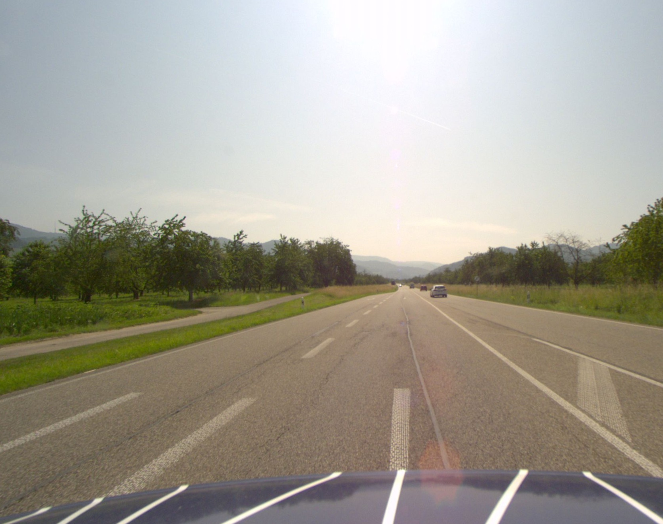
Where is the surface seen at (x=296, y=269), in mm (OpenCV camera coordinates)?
(-4814, 1367, 59422)

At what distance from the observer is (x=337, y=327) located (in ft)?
48.6

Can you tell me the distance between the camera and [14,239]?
163 feet

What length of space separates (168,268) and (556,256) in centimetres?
5387

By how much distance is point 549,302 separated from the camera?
22038 millimetres

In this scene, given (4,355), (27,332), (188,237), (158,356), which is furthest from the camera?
(188,237)

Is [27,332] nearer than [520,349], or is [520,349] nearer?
[520,349]

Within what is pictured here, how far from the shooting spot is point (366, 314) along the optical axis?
20.5 metres

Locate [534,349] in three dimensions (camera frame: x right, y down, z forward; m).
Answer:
(4.92, 2.11, 7.87)

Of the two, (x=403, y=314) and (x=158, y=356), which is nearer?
(x=158, y=356)

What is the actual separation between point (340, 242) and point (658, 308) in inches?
2671

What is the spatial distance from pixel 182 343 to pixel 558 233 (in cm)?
6256

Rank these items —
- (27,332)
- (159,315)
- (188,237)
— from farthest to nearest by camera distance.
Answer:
(188,237) → (159,315) → (27,332)

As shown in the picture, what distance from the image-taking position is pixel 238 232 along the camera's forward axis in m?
58.5

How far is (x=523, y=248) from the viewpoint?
2307 inches

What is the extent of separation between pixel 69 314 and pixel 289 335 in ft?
45.3

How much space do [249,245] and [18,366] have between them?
59097 mm

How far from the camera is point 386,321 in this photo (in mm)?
16469

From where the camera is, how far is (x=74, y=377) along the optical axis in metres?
7.81

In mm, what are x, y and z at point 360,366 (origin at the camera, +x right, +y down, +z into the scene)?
(661, 2210, 7543)

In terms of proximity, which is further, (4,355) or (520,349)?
(4,355)

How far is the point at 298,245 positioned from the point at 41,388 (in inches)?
2227

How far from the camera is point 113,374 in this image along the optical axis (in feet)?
27.1
